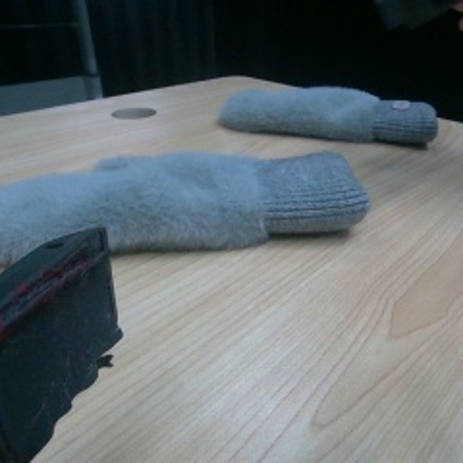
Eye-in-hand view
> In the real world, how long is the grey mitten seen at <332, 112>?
20.9 centimeters
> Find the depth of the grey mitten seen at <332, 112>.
40.9 centimeters
